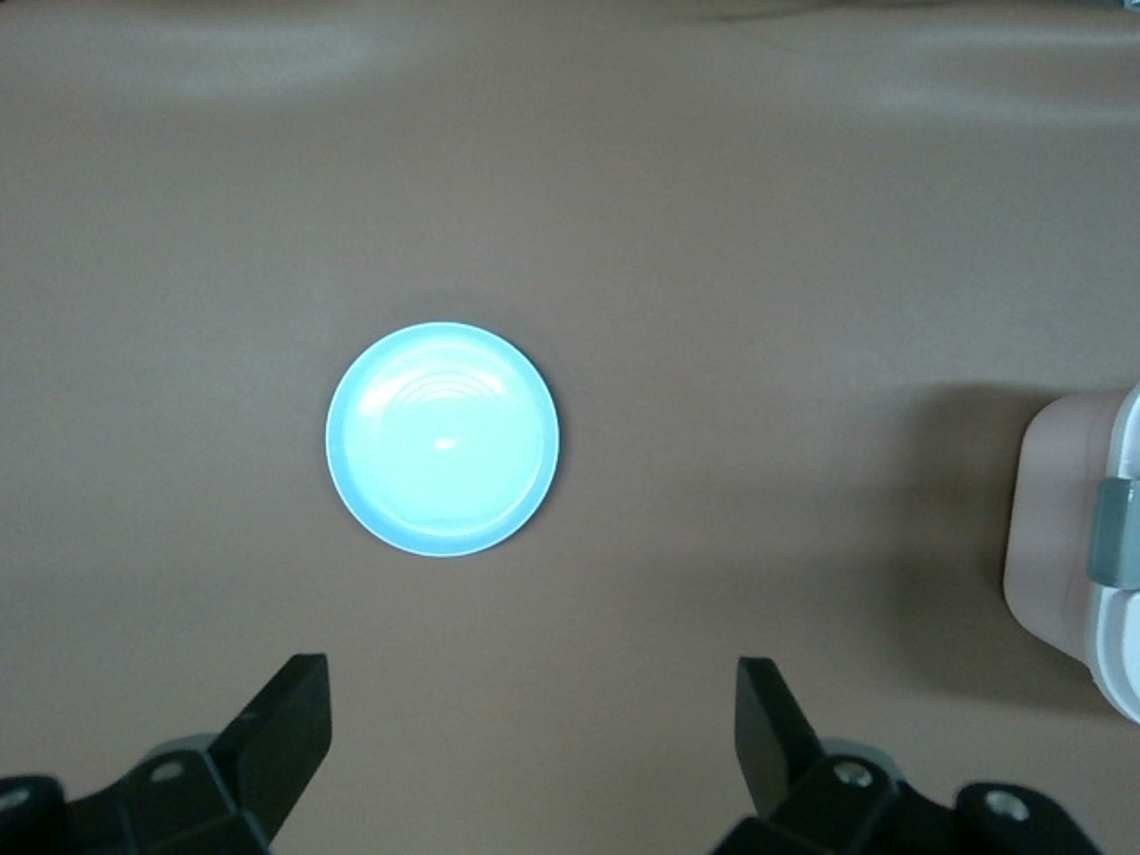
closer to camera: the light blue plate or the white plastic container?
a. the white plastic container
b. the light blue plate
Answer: a. the white plastic container
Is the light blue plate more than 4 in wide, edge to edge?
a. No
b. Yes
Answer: b. Yes
